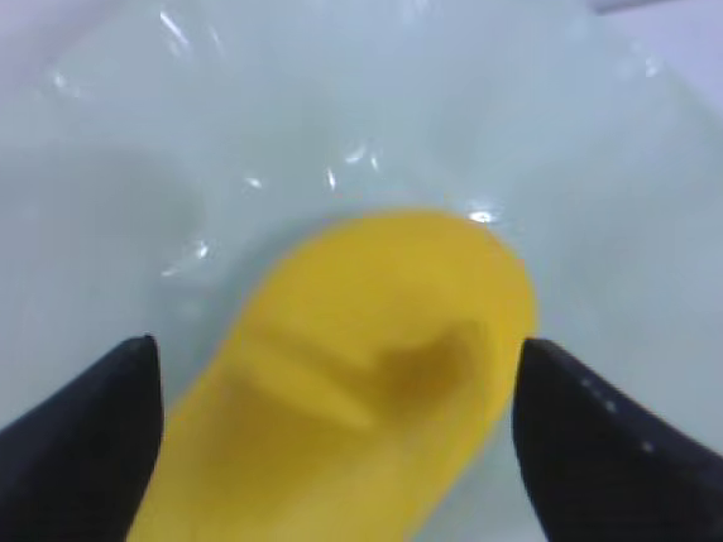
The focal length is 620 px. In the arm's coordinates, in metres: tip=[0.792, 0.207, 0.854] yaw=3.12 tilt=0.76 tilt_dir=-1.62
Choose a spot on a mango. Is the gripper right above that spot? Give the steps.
Mango: at (360, 365)
Spot straight below the gripper: (331, 389)
Gap right in the picture ≈ 0.007 m
Gap up in the picture ≈ 0.005 m
Picture right, in the arm's axes = (cos(yaw), sin(yaw)) = (cos(3.12), sin(3.12)) = (-1.000, 0.022)
Picture up, in the arm's axes = (-sin(yaw), cos(yaw)) = (-0.022, -1.000)
Move = gap right × picture right + gap up × picture up = 0.007 × (-1.000, 0.022) + 0.005 × (-0.022, -1.000) = (-0.007, -0.005) m
Goal = tip + move = (0.792, 0.207) + (-0.007, -0.005) = (0.785, 0.202) m
Distance to move = √((-0.007)² + (-0.005)²) = 0.009 m
Lined up (within 0.02 m)? 0.009 < 0.02, so yes
